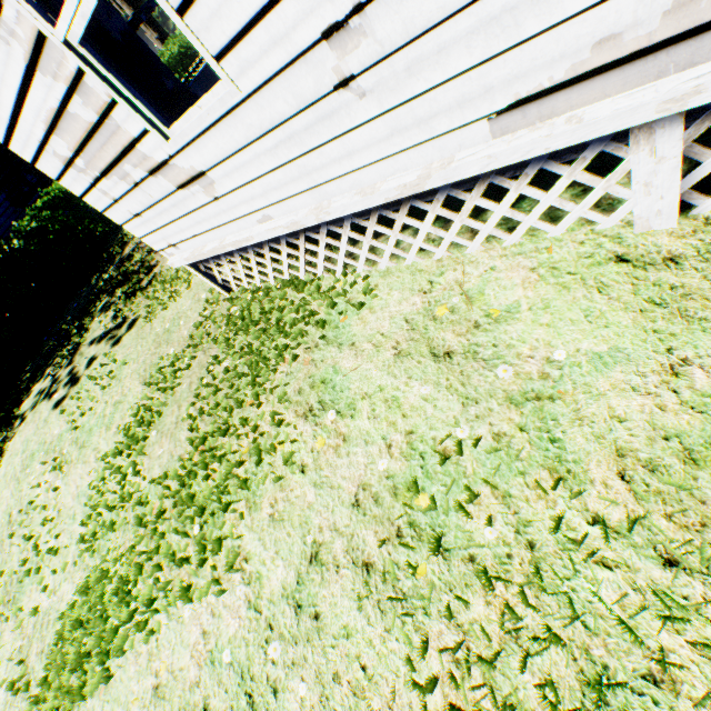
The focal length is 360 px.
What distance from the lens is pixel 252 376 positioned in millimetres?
3873

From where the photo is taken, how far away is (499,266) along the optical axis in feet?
8.98

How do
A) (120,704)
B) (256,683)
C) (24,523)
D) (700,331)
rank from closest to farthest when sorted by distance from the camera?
(700,331), (256,683), (120,704), (24,523)

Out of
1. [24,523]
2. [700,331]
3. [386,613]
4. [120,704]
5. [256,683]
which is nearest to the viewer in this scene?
[700,331]

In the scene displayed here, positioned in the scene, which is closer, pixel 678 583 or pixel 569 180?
pixel 678 583

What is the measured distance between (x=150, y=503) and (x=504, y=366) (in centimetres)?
382

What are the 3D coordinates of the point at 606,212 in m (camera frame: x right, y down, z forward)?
(1.70, -0.97, 2.42)

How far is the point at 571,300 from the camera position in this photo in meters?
2.27

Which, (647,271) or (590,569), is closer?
(590,569)

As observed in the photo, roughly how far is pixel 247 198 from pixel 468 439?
107 inches

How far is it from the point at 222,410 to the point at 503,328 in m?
2.89

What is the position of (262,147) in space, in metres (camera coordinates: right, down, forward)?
(-0.67, -1.51, 2.58)

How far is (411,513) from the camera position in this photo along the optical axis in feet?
7.29

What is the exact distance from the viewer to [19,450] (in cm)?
752

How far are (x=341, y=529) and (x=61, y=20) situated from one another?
3676 millimetres

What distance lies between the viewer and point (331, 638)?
212 centimetres

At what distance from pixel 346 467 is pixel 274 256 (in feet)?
8.47

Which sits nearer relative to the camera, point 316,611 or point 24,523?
point 316,611

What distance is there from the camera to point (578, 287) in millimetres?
2277

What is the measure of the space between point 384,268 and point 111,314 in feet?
26.0

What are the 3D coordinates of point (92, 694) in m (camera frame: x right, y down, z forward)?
(-2.04, 2.64, 2.77)

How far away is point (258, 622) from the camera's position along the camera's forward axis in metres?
2.39

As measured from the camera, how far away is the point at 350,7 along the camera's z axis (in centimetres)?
166
